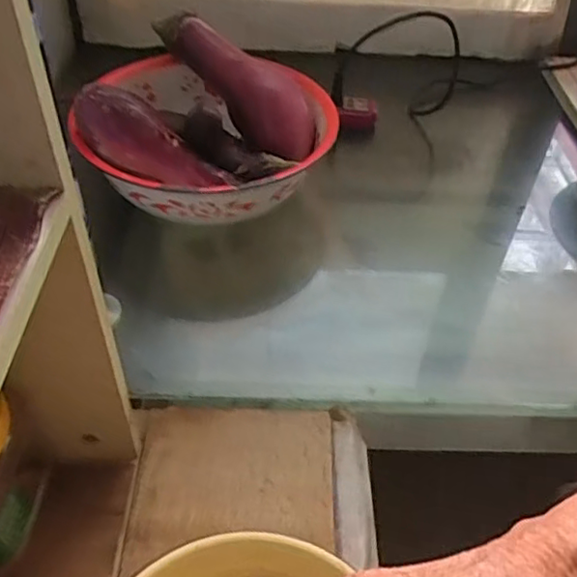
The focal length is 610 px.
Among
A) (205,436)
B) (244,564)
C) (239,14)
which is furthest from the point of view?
(239,14)

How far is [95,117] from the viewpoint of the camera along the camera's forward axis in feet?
2.001

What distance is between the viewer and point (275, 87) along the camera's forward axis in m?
0.688

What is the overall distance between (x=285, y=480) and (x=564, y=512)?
1.185ft

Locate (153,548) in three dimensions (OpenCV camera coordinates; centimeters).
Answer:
(-11.6, 22.2, 52.9)

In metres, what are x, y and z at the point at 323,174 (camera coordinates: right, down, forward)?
(0.053, -0.175, 0.940)

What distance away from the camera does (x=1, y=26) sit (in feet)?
0.929

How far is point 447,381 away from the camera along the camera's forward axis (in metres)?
0.676

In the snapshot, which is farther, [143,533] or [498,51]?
[498,51]

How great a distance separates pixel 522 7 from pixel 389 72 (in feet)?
0.718

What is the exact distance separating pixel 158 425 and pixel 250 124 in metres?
0.353

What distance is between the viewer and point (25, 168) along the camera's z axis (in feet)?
1.113

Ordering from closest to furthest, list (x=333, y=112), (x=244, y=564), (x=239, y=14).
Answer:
1. (x=244, y=564)
2. (x=333, y=112)
3. (x=239, y=14)

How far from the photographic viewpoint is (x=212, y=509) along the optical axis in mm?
548

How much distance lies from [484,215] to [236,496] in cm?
61.3

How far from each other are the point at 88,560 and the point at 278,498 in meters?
0.167

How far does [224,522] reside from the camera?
1.781 feet

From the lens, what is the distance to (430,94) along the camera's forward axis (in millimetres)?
1023

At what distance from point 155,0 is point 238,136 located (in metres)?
0.343

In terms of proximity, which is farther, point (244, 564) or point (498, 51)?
point (498, 51)

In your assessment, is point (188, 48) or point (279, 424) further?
point (188, 48)

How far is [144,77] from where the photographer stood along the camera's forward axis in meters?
0.753

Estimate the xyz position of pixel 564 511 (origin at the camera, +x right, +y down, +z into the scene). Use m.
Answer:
(0.112, 0.090, 0.248)
